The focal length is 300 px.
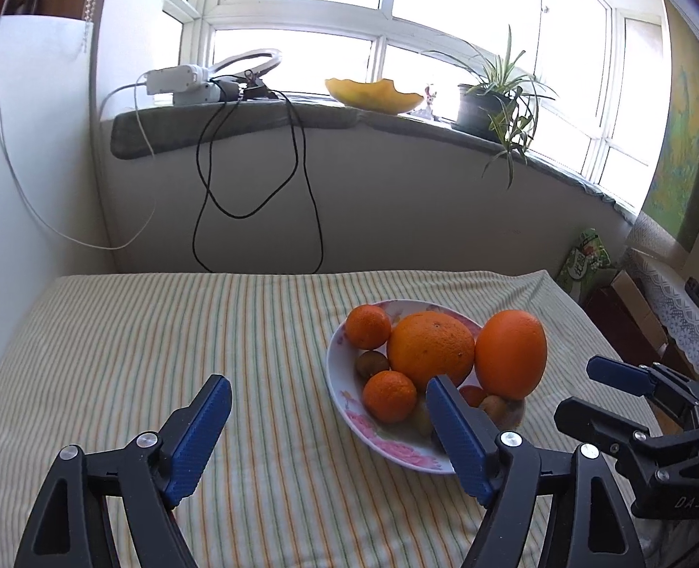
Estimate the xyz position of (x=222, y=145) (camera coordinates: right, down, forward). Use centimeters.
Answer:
(-19.4, -21.8, 40.3)

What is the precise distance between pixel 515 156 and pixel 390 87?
0.311 metres

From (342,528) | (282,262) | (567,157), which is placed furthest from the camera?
(567,157)

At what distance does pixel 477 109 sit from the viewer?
0.491 m

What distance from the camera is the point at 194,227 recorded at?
18.38 inches

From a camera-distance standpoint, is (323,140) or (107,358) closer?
(107,358)

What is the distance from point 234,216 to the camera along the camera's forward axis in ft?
1.567

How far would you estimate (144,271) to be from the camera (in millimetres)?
483

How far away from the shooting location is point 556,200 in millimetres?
614

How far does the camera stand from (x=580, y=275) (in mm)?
687

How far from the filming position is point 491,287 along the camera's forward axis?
1.330ft

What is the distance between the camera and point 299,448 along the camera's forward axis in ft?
0.620

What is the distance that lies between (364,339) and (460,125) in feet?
1.816

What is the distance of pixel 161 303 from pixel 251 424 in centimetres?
17.5

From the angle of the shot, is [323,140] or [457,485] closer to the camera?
[457,485]

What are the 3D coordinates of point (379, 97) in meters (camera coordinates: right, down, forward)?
(0.053, -0.308, 0.425)

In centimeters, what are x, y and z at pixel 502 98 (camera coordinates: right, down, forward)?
(29.3, -35.0, 43.5)

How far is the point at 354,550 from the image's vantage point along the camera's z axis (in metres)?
0.131

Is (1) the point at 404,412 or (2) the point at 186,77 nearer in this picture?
(1) the point at 404,412

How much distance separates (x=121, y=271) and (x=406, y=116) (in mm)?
639

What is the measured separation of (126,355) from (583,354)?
1.781 feet

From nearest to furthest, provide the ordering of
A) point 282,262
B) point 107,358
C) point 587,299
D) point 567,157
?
point 107,358 < point 282,262 < point 587,299 < point 567,157

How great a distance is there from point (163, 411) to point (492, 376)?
25.7cm
